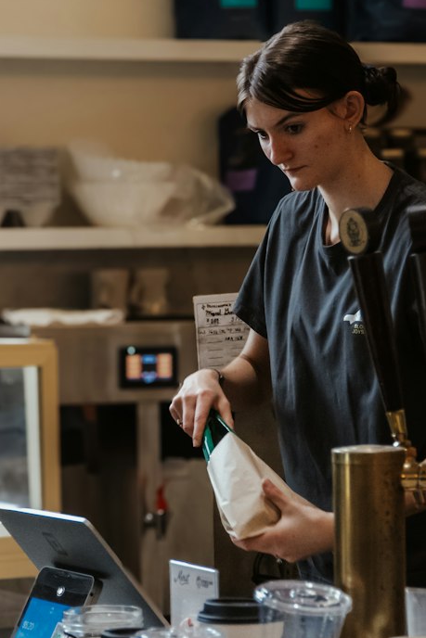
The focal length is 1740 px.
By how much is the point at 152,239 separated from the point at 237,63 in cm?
58

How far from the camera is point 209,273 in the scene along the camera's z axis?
4722 millimetres

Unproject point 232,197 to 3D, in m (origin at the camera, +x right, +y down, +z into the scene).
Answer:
(0.05, -0.32, 4.57)

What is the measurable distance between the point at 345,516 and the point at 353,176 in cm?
71

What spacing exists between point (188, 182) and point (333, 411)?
7.50ft

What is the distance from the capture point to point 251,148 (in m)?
4.52

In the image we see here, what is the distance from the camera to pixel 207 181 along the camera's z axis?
177 inches

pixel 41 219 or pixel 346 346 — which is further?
pixel 41 219

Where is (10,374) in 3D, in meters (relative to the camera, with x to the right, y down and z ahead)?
(-0.40, 0.11, 3.45)

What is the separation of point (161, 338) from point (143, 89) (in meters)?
0.86

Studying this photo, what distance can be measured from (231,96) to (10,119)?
62 centimetres

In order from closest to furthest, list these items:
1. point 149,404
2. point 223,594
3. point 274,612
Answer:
point 274,612 < point 223,594 < point 149,404

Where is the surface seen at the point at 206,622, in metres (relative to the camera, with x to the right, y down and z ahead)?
(-0.01, 0.29, 1.63)

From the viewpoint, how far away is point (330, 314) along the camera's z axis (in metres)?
2.24

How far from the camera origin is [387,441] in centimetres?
221

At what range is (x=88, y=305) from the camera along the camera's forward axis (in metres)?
4.57

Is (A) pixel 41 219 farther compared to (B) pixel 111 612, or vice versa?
(A) pixel 41 219

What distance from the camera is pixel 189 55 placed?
445 cm

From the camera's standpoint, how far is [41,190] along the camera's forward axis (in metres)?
4.31

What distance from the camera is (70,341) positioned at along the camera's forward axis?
4.02m

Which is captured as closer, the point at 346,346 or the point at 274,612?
the point at 274,612

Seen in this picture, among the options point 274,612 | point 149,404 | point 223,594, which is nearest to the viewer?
point 274,612
